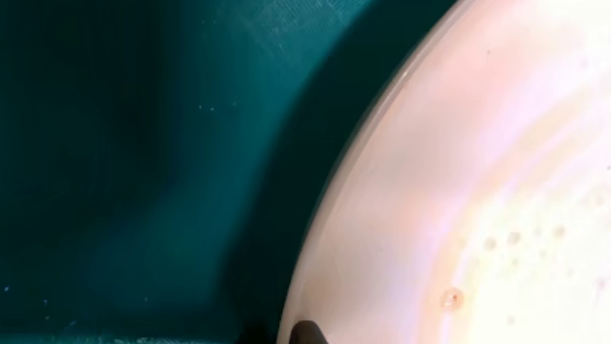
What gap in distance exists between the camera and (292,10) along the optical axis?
3.28 inches

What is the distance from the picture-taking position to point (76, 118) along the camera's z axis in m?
0.079

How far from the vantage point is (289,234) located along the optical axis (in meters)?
0.092

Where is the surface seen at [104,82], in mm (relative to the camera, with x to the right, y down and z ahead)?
(-32, -14, 79)

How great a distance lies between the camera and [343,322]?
0.098 metres

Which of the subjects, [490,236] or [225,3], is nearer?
[225,3]

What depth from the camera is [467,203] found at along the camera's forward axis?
0.322 feet

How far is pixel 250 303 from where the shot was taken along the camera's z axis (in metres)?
0.096

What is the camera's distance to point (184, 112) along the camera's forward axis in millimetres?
84

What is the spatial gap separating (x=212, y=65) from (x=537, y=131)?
0.063 m

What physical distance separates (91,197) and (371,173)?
4.8cm

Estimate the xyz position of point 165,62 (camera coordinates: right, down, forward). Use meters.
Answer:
(-0.022, -0.018, 0.080)

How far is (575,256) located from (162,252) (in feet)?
0.277

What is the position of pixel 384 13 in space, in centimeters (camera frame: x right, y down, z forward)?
(1.3, -2.7, 8.7)

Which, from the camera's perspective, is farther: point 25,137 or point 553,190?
point 553,190

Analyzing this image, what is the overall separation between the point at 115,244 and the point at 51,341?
0.022 m

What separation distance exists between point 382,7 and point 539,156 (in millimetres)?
43

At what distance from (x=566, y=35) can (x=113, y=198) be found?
0.281 ft

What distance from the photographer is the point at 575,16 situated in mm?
94

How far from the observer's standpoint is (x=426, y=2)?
87 mm
